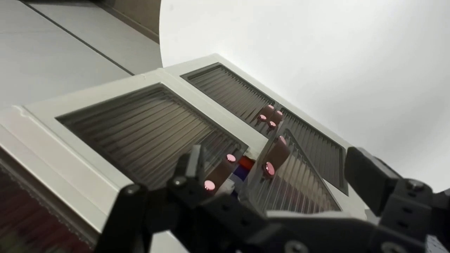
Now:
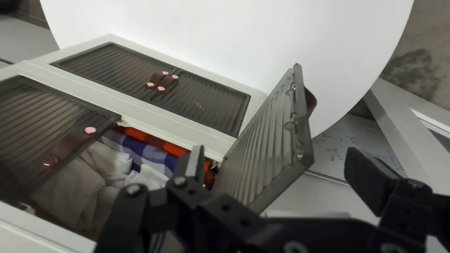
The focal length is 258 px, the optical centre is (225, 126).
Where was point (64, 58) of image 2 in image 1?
[190, 73]
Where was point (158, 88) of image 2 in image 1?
[270, 122]
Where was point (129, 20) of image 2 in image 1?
[240, 47]
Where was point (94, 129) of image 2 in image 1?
[234, 158]
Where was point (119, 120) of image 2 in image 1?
[246, 150]
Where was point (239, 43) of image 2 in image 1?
[346, 94]
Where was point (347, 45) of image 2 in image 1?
out of view
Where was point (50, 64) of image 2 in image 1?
[180, 76]
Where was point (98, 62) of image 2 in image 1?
[214, 82]
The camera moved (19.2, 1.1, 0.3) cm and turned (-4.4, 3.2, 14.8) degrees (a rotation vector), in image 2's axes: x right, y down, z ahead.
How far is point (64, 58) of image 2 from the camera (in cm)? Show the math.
In image 1: (190, 73)
Lens distortion: small
With the camera's turn undone = (190, 73) rotated by (4.4, -3.2, -14.8) degrees = (159, 64)
Parallax in x = 159 - 64 = 95 px
Pixels from centre = 159 - 225 = -66 px
Depth = (focal length * move right - pixels from centre * move ahead) / parallax = (258 * 19.2 - (-66) * 0.3) / 95 = (4953.6 - (-19.8)) / 95 = 4973.4 / 95 = 52.4 cm
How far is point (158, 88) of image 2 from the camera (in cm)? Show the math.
In image 1: (270, 122)
Lens distortion: small
With the camera's turn undone = (270, 122) rotated by (4.4, -3.2, -14.8) degrees = (251, 93)
Parallax in x = 251 - 158 = 93 px
Pixels from centre = 251 - 225 = 26 px
Depth = (focal length * move right - pixels from centre * move ahead) / parallax = (258 * 19.2 - 26 * 0.3) / 93 = (4953.6 - 7.8) / 93 = 4945.8 / 93 = 53.2 cm
